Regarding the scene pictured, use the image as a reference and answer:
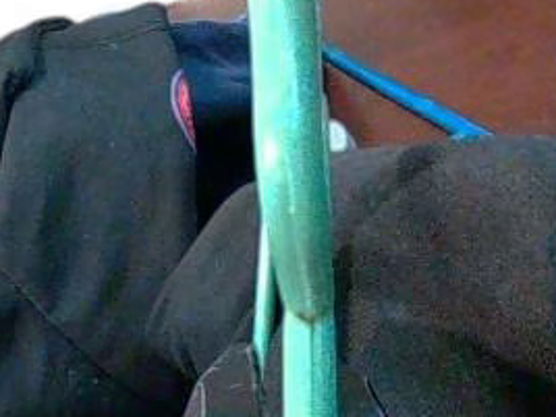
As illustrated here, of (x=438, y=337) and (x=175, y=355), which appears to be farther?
(x=175, y=355)

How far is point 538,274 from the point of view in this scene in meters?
0.112

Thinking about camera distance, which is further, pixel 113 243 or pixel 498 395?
pixel 113 243

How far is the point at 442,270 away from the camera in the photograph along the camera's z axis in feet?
0.403

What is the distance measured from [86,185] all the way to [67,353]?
0.045 meters

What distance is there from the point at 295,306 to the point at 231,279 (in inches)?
4.23

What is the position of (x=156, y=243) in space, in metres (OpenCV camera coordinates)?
(-0.032, 0.009, 0.219)

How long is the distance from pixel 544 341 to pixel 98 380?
134mm

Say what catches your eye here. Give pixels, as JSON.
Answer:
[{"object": "hanger", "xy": [289, 187]}]

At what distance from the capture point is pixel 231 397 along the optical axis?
88 millimetres

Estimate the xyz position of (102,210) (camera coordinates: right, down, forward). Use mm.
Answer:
(-47, 1, 222)

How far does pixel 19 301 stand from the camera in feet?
0.676

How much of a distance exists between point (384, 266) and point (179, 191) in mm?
105

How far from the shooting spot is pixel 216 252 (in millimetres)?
188

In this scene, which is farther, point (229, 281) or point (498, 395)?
point (229, 281)

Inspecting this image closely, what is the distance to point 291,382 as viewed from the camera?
7.2cm

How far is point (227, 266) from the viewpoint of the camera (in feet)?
0.595

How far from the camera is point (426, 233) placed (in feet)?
0.415
